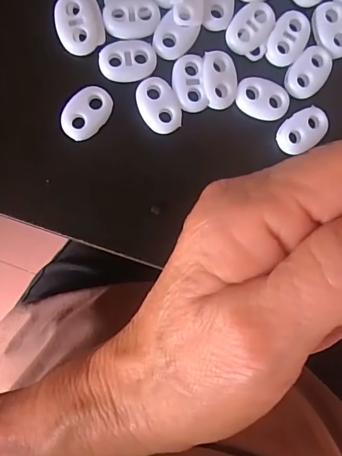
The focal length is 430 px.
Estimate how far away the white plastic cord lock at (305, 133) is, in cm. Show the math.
Edges: (277, 145), (326, 117)
Physical size ≈ 2.4 cm
Size in the image = sqrt((326 - 277)^2 + (145 - 117)^2) = 56 px
Distance = focal length * physical size / size in the image = 430 * 2.4 / 56 = 18.4 cm
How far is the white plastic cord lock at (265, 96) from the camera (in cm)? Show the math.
Edges: (235, 99), (289, 100)
Physical size ≈ 2.2 cm
Size in the image = sqrt((289 - 235)^2 + (100 - 99)^2) = 54 px
Distance = focal length * physical size / size in the image = 430 * 2.2 / 54 = 17.5 cm
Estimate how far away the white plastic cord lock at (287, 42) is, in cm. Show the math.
Edges: (302, 13), (274, 65)
Physical size ≈ 2.4 cm
Size in the image = sqrt((302 - 274)^2 + (65 - 13)^2) = 59 px
Distance = focal length * physical size / size in the image = 430 * 2.4 / 59 = 17.5 cm
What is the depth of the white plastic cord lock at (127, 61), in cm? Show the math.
Edges: (98, 61), (157, 61)
Physical size ≈ 2.3 cm
Size in the image = 157 - 98 = 59 px
Distance = focal length * physical size / size in the image = 430 * 2.3 / 59 = 16.8 cm
